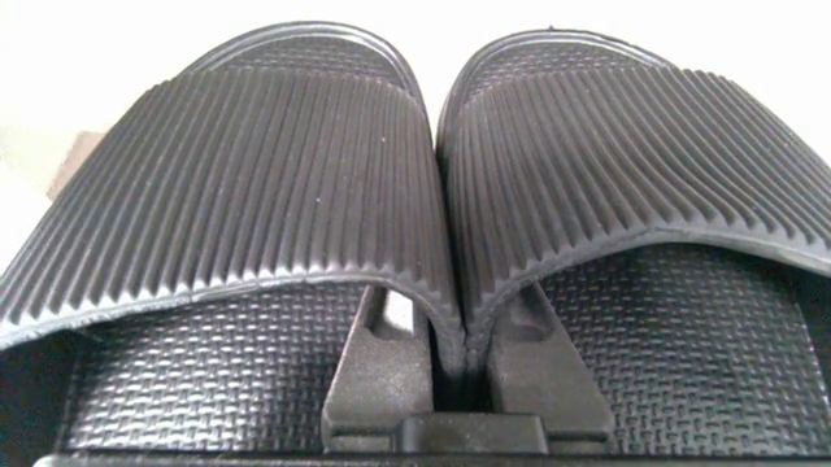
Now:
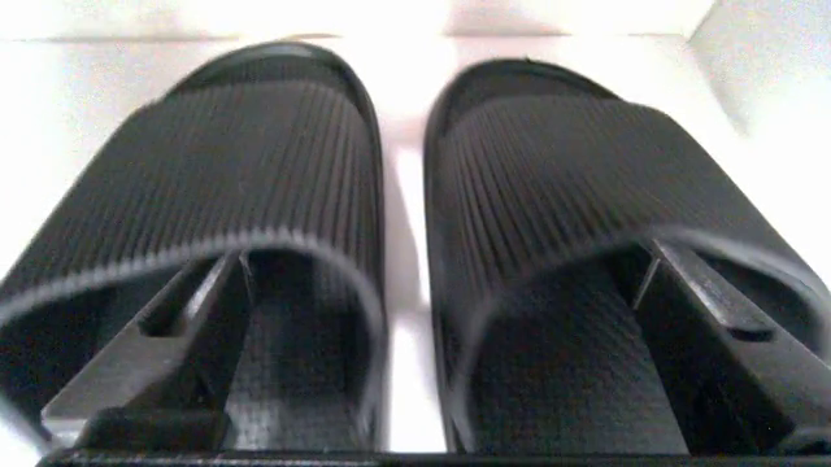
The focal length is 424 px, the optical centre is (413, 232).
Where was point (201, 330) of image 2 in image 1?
on the gripper
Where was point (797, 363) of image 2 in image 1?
on the gripper
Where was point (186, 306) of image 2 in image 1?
on the gripper
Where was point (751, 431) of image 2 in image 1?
on the gripper
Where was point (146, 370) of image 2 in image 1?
on the gripper
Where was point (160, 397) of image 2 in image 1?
on the gripper
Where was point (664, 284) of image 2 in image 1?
on the gripper
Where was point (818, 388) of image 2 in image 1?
on the gripper
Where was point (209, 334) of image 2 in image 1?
on the gripper
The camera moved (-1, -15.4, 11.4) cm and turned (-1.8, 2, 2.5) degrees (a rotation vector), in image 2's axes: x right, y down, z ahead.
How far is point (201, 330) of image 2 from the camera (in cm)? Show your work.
Match in image 1: it moves with the camera, so can't triangulate
Depth by eye ≈ 7.8 cm
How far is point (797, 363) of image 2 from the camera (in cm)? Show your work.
Match in image 1: it moves with the camera, so can't triangulate
Depth by eye ≈ 7.0 cm
